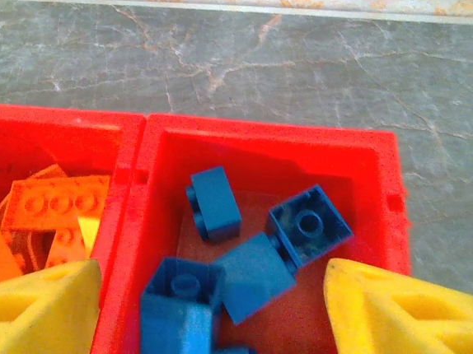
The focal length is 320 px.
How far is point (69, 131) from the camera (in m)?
0.170
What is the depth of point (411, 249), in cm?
19.9
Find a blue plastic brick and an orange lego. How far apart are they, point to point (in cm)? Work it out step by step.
Blue plastic brick: pixel (217, 217), depth ~ 16.7 cm
Orange lego: pixel (41, 205), depth ~ 19.7 cm
Difference across the image ~ 10.8 cm
Depth difference = 19.7 - 16.7 = 3.0 cm
Total distance = sqrt(difference across the image**2 + depth difference**2) = sqrt(10.8**2 + 3.0**2) = 11.2 cm
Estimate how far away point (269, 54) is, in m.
0.274
